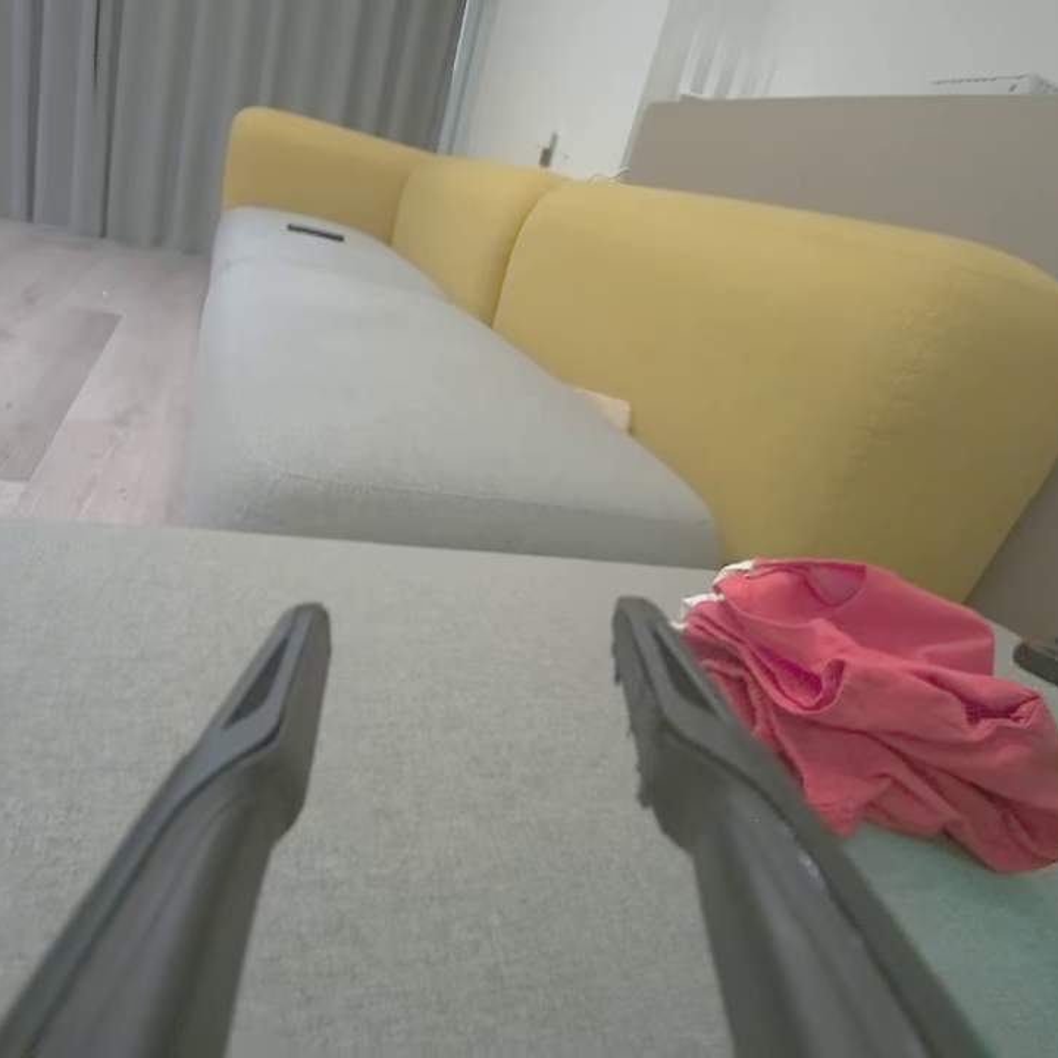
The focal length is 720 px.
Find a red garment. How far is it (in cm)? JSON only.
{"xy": [842, 656], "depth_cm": 30.2}
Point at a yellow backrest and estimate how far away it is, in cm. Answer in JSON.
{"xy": [842, 357], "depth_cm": 74.5}
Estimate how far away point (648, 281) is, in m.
1.102
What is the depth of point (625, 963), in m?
0.230
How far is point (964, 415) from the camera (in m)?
0.720
